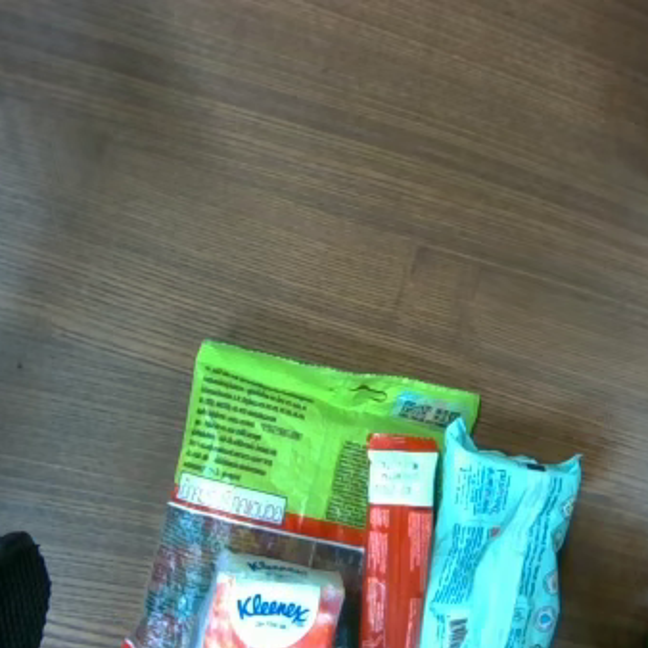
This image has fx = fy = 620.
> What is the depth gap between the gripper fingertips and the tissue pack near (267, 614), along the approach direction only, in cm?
around 10.0 centimetres
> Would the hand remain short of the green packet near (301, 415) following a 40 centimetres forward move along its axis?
no
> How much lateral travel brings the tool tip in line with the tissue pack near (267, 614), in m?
left 0.035 metres
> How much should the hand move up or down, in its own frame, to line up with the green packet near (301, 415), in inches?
down 3.3 inches
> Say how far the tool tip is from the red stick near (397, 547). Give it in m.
around 0.195 metres
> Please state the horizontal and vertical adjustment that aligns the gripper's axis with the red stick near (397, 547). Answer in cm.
right 1.8 centimetres; down 13.3 centimetres
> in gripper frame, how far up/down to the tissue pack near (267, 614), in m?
down 0.127 metres
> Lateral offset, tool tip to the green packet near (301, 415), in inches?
left 1.0 inches
